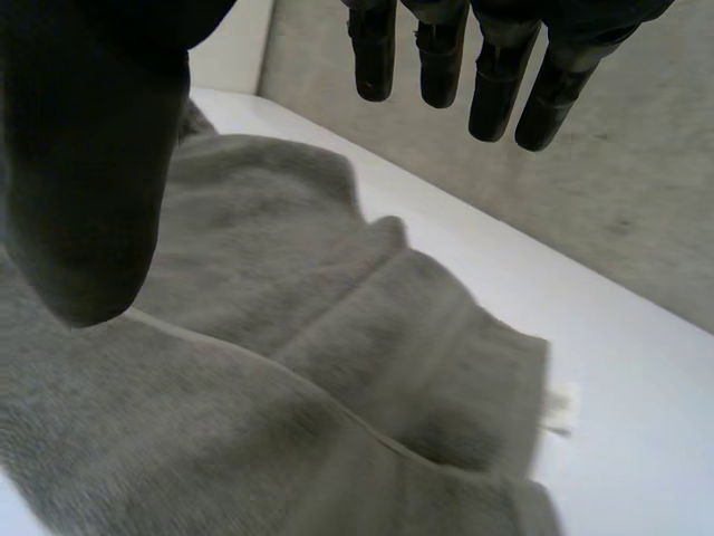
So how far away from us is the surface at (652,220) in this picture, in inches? Somewhere near 22.4 in.
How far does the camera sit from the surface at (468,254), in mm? Close to 525 mm.
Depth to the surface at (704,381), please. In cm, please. About 42.9 cm.
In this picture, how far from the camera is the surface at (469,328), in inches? Roughly 14.6 in.
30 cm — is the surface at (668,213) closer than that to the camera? No
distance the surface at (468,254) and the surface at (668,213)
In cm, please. Straight line: 27.2 cm.
